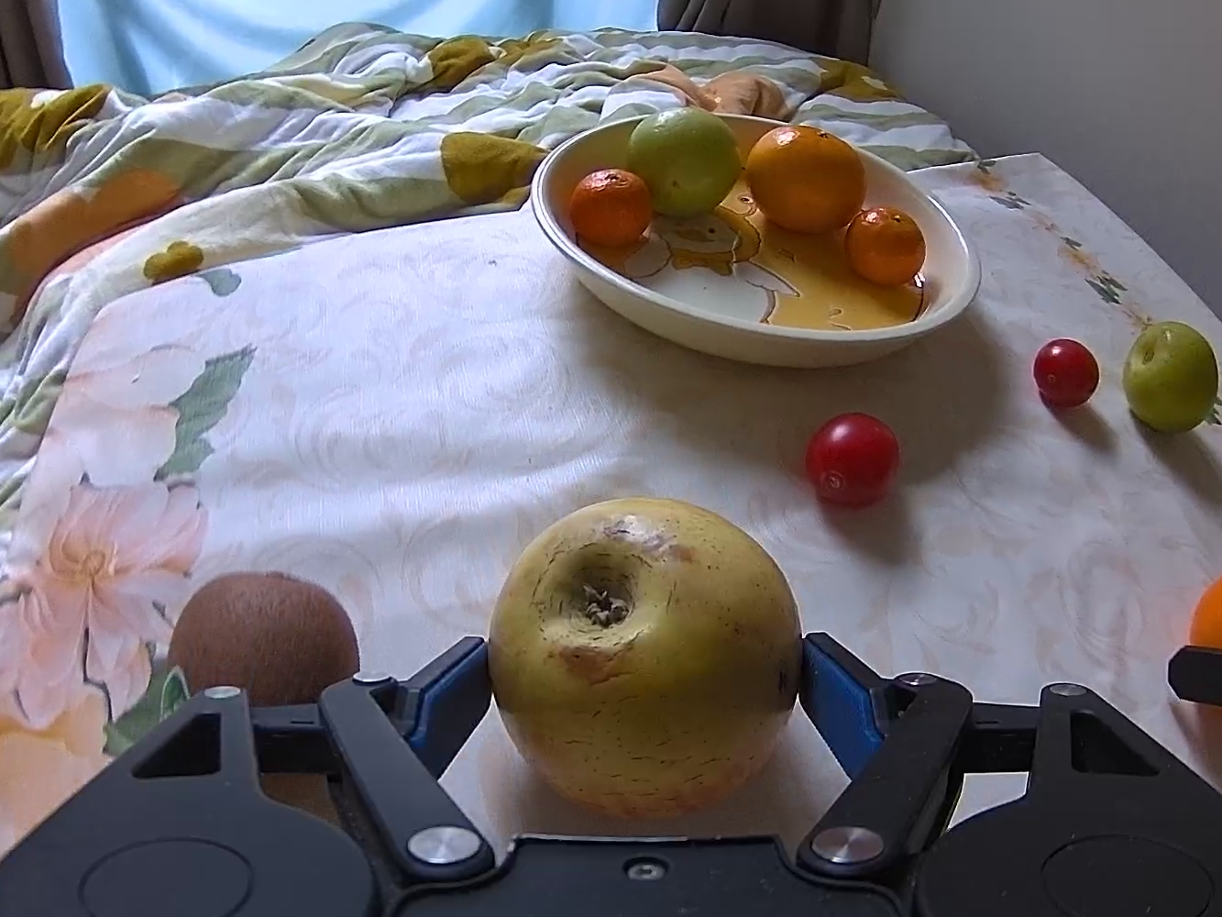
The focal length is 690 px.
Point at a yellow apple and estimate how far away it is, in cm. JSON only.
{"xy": [644, 657], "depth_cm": 11.2}
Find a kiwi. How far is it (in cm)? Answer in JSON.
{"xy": [263, 639], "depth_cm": 13.4}
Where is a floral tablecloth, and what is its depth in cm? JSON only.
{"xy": [426, 422], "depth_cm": 22.1}
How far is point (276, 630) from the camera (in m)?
0.137
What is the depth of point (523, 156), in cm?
62.8
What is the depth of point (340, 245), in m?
0.286
